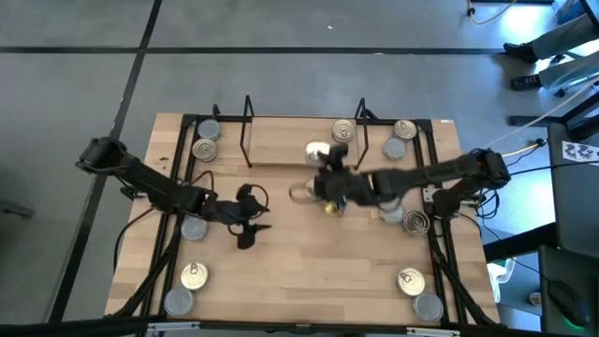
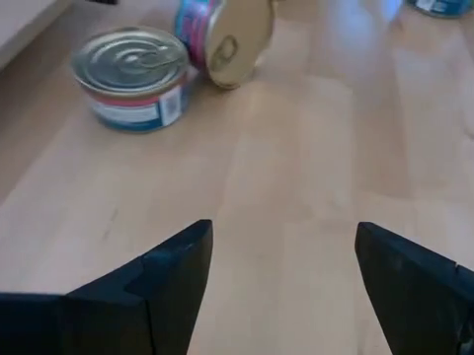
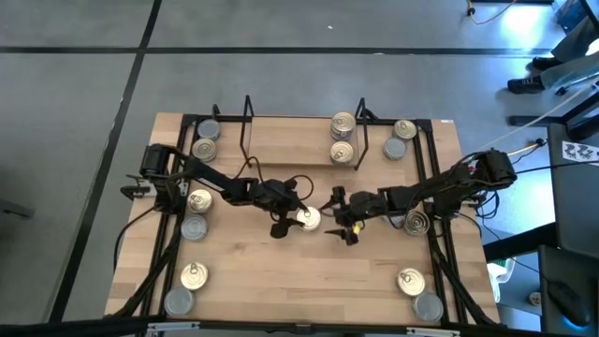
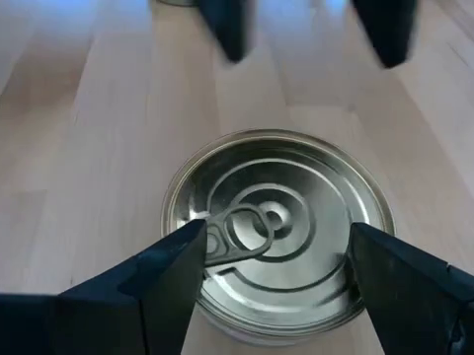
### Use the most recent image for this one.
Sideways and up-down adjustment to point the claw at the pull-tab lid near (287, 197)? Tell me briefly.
Move the gripper 0.5 cm right and 0.7 cm up.

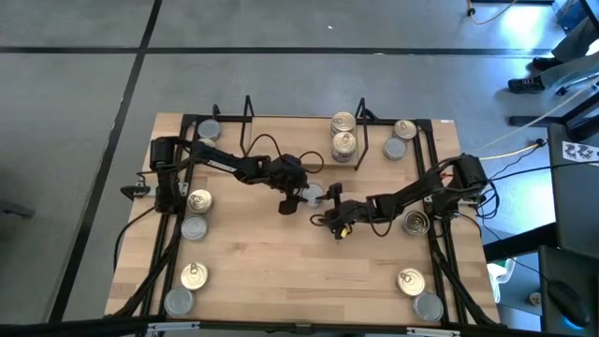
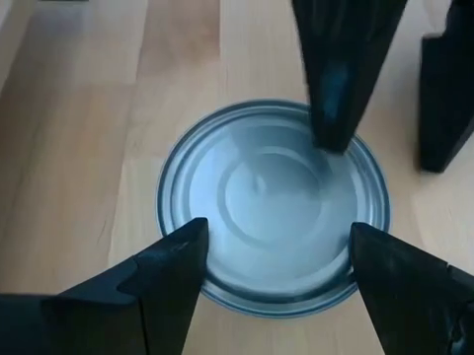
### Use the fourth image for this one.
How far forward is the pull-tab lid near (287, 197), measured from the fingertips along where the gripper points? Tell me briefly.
1.8 cm.

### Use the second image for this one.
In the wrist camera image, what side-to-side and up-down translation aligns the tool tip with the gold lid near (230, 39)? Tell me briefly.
Move the gripper 2.6 cm left and 7.5 cm up.

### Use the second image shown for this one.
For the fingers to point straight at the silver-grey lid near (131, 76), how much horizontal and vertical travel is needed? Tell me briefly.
About 9.4 cm left and 4.9 cm up.

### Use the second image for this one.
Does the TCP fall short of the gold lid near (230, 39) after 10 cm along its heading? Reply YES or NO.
YES

